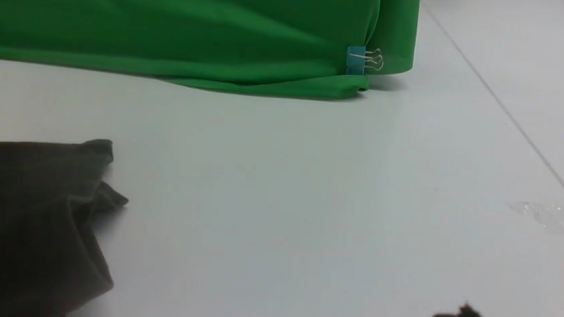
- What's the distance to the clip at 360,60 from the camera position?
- The camera is separated from the clip at 360,60 by 26.6 in.
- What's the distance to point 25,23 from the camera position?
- The camera is separated from point 25,23 by 26.2 in.
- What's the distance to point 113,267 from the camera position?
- The camera is separated from point 113,267 by 15.4 in.
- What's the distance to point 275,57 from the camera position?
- The camera is separated from point 275,57 by 26.7 in.
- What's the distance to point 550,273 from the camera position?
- The camera is separated from point 550,273 by 17.0 in.
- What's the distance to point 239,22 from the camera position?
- The camera is separated from point 239,22 by 25.8 in.
